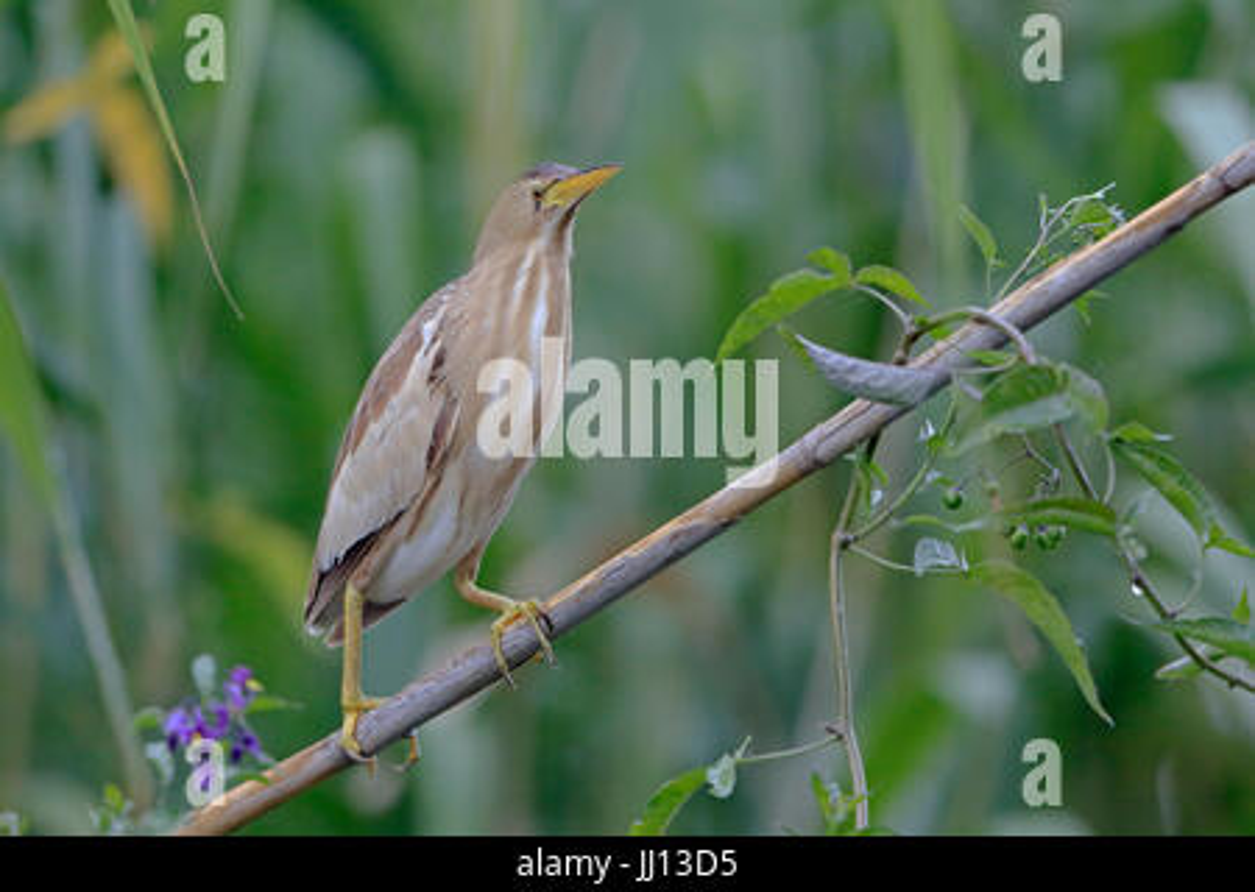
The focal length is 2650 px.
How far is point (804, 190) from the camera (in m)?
1.916
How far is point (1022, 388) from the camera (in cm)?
100.4
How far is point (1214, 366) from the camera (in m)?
1.878
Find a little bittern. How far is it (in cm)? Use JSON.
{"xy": [433, 433], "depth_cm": 141.3}
